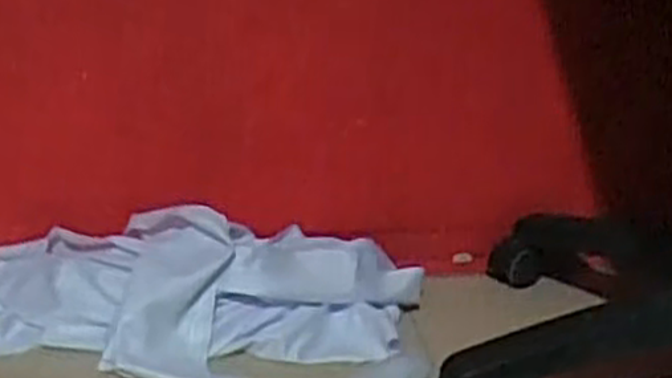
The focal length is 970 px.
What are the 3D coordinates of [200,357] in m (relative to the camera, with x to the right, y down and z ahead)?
(-0.139, 0.174, 0.990)

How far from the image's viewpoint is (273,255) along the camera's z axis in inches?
40.10

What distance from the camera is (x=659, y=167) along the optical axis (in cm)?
113.6

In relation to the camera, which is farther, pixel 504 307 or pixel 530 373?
pixel 504 307

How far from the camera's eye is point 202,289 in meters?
0.987

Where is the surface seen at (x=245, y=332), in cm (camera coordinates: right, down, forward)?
(-9.5, 15.0, 101.1)

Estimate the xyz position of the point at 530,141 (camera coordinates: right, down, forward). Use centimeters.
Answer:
(22.9, -5.6, 115.7)

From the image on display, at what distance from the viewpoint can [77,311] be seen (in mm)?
990

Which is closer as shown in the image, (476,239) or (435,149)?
(435,149)

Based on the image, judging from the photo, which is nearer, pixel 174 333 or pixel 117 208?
pixel 174 333

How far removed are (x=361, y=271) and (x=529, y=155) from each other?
278 millimetres

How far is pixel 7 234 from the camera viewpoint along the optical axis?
4.094ft

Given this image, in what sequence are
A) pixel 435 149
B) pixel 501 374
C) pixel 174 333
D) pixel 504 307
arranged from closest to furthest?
1. pixel 501 374
2. pixel 174 333
3. pixel 435 149
4. pixel 504 307

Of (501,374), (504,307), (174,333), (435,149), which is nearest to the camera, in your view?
(501,374)

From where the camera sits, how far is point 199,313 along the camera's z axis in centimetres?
99.3

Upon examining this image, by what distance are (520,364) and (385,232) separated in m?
0.424

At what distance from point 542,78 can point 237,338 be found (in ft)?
1.379

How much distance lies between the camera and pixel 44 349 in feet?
3.216

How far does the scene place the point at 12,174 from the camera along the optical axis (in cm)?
113.9

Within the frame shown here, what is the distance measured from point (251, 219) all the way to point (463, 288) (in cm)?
27.4

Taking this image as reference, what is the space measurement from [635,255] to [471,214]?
0.700ft

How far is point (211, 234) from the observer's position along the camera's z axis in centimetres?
98.6

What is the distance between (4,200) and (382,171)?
1.533 feet
